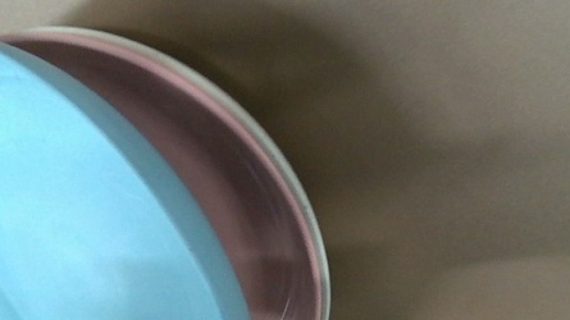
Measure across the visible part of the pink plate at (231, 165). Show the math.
Real size ≈ 14.1 cm
Edge pixels: (85, 29), (327, 319)
Apparent size = sqrt((327 - 85)^2 + (319 - 29)^2) = 378 px
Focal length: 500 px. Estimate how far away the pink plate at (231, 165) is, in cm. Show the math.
Depth = focal length * real size / apparent size = 500 * 14.1 / 378 = 18.7 cm
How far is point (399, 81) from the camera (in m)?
0.175
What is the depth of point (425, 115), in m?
0.178
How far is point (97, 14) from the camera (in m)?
0.193
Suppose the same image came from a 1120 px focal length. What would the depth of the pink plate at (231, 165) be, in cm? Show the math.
Depth = focal length * real size / apparent size = 1120 * 14.1 / 378 = 41.8 cm
